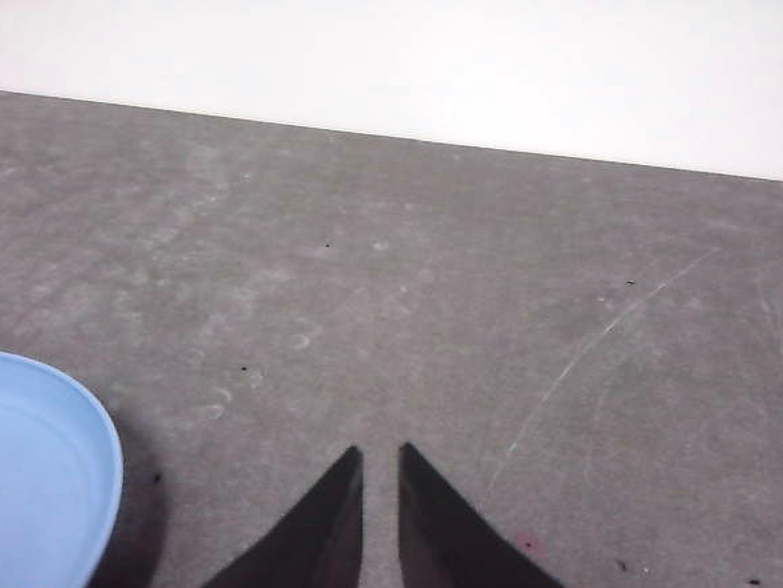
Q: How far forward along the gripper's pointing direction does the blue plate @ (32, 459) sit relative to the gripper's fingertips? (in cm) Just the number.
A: 11.3
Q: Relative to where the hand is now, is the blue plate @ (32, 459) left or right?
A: left
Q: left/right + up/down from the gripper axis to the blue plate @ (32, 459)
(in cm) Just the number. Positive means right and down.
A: (-14.5, 7.5)
